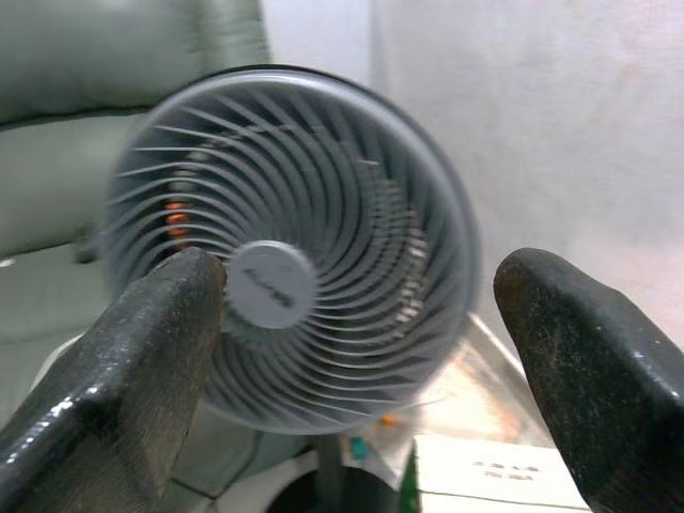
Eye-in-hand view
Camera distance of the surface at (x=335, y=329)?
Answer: 28.4 cm
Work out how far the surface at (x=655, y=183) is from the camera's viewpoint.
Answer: 60.1 cm
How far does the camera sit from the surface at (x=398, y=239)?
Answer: 26.2 cm
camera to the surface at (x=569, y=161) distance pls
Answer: 73.3 cm
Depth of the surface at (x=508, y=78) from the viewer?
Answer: 82.5 cm
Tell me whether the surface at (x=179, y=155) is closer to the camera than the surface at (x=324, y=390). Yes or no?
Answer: yes
